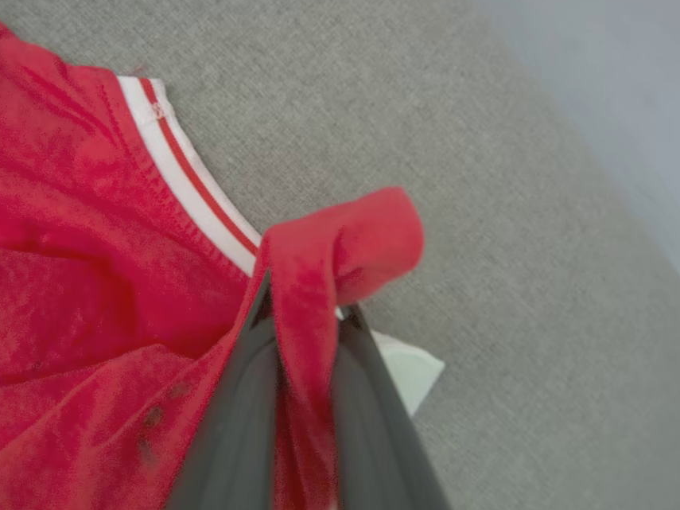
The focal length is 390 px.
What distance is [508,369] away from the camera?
208 mm

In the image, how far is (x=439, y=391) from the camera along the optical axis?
0.624ft

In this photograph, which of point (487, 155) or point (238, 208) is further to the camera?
point (487, 155)

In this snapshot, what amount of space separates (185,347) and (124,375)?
2.4 centimetres

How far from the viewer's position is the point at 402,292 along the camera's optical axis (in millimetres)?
180

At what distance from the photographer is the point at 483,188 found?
0.20 m

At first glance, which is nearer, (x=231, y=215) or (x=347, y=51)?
(x=231, y=215)

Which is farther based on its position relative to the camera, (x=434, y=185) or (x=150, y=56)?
(x=434, y=185)

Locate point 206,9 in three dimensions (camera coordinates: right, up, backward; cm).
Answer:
(-5.2, 9.7, -14.4)

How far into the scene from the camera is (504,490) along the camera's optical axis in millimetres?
212

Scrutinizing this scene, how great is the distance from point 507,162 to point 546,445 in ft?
0.51

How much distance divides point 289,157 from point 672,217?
0.45 m

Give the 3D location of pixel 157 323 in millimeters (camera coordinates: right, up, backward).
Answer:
(-64, -24, -131)

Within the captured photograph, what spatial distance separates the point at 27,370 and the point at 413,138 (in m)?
0.18

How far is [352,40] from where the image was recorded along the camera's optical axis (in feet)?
0.56

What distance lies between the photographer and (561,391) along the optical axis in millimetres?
226

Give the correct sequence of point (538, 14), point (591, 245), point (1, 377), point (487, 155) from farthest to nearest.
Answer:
point (538, 14) → point (591, 245) → point (487, 155) → point (1, 377)

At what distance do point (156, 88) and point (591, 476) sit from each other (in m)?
0.31

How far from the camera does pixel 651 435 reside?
0.27 meters

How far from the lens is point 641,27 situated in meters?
0.30

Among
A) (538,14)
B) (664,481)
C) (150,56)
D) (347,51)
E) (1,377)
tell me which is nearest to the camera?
(1,377)

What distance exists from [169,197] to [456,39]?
163 millimetres

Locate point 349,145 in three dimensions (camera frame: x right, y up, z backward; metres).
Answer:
(0.004, 0.048, -0.169)
